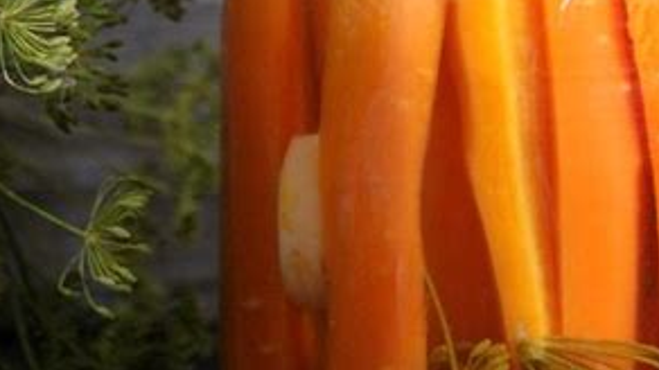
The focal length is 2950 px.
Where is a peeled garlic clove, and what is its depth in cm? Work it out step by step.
Position in the image: (301, 224)
Opposite edges: (299, 138), (303, 305)
Apparent span = sqrt((303 - 299)^2 + (305 - 138)^2) = 167 px
Real span ≈ 2.7 cm
Depth = focal length * real span / apparent span = 2950 * 2.7 / 167 = 47.7 cm
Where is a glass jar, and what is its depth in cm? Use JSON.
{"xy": [486, 143], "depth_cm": 45.4}
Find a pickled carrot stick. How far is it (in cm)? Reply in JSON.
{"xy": [382, 186], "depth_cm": 45.6}
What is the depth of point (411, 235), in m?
0.456
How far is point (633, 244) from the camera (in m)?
0.462
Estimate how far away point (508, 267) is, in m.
0.454
